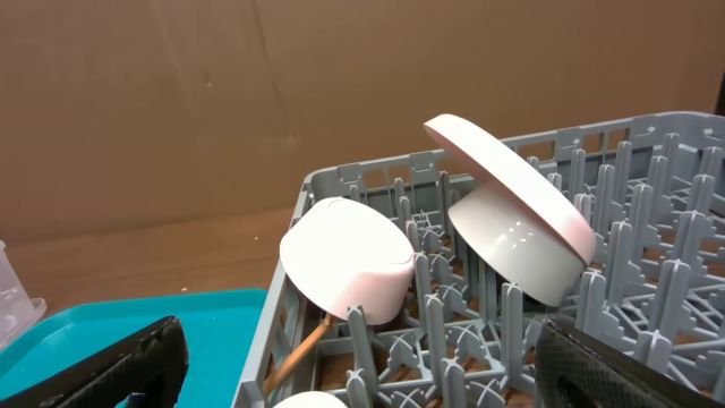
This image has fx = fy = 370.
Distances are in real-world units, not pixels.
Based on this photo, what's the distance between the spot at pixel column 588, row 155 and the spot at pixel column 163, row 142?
631 mm
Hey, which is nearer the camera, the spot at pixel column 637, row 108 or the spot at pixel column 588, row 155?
The spot at pixel column 588, row 155
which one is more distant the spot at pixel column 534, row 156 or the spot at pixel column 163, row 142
The spot at pixel column 163, row 142
